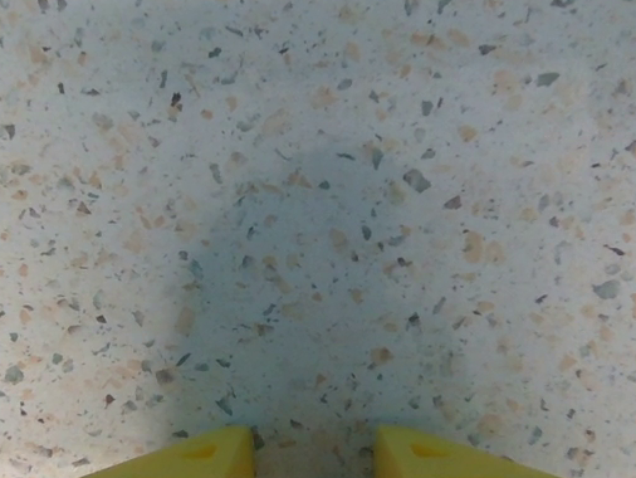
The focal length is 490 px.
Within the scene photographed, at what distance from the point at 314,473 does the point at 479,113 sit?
0.239 feet

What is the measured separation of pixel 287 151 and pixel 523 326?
5.4 cm

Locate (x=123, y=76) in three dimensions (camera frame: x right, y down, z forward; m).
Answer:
(-0.034, -0.029, 0.087)

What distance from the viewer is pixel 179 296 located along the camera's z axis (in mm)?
90

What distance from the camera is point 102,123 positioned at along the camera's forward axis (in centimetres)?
8.8

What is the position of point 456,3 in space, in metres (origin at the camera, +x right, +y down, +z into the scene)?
(0.024, -0.040, 0.087)

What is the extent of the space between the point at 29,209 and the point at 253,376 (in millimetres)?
51

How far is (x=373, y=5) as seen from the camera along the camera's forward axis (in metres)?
0.087

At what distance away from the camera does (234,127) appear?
8.8 centimetres

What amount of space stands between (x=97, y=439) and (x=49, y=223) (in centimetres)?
4.2

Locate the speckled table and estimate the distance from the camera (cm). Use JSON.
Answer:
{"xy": [303, 150], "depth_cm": 8.8}

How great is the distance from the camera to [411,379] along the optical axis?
0.091 meters

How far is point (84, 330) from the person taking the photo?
3.54 inches

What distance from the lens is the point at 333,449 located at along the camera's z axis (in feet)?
0.300

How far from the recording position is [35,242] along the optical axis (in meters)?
0.089
